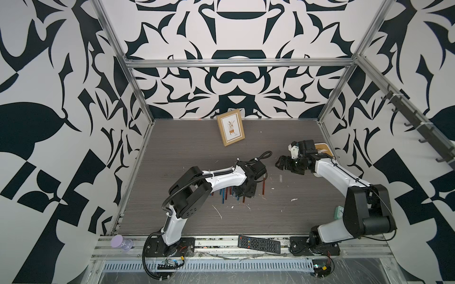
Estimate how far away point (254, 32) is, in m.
0.841
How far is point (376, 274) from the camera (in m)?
0.709
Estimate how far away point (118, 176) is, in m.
0.915
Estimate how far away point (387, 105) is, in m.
0.764
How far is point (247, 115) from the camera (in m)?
1.261
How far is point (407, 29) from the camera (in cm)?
67.6
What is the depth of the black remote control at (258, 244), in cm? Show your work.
Edges: (237, 240), (280, 247)
True size ≈ 17.9 cm
Size in pixels = √((280 - 237)² + (247 - 240)²) = 44 px
Focal length ≈ 180 px
Distance from the camera = focal length · true size / size in pixels = 180 · 17.9 / 44 = 73.2 cm
